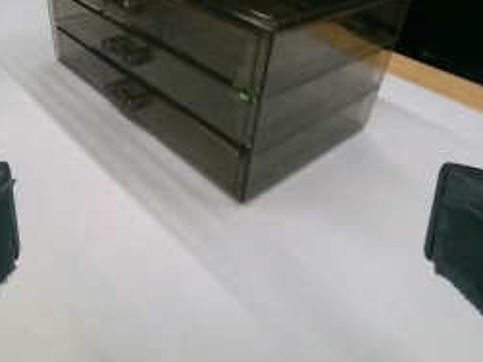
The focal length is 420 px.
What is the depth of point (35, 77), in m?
0.351
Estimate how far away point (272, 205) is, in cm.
24.4
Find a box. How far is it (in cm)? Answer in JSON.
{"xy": [228, 35], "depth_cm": 20.2}
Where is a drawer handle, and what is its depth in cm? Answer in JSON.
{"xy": [135, 54], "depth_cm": 26.8}
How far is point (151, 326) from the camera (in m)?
0.181
